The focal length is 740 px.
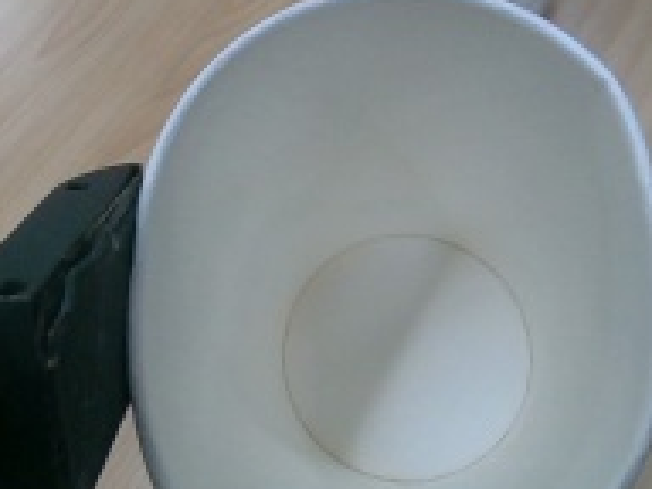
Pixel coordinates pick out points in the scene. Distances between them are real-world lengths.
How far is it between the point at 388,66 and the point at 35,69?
0.207 metres

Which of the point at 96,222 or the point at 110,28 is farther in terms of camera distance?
the point at 110,28

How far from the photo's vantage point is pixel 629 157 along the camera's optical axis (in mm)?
89

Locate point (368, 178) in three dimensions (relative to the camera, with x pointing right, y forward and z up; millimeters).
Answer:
(7, 125, 11)

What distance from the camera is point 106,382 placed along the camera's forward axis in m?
0.085

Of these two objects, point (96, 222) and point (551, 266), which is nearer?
point (96, 222)

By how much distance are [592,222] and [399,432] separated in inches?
1.97

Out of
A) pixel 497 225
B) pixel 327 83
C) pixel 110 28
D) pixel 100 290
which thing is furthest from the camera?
pixel 110 28

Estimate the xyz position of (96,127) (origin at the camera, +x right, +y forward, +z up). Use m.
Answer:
(-0.079, 0.254, 0.040)

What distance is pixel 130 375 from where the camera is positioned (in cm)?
9.0

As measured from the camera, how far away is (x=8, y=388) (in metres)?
0.072

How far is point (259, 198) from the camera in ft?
0.369

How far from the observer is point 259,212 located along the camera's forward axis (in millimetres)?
115

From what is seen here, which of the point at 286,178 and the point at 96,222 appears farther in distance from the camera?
the point at 286,178

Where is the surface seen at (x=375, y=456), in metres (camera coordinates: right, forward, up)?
(0.008, 0.125, -0.036)

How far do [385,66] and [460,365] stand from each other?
5.5 cm

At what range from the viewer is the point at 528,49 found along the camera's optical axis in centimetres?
9.3

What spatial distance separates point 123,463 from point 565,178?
0.155m

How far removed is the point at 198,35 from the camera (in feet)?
0.856

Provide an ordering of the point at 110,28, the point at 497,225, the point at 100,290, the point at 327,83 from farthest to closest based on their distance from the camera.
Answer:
the point at 110,28 > the point at 497,225 > the point at 327,83 > the point at 100,290

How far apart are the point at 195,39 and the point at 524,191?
18.0cm

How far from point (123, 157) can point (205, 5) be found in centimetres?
6.6

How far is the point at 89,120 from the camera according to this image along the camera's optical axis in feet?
0.838
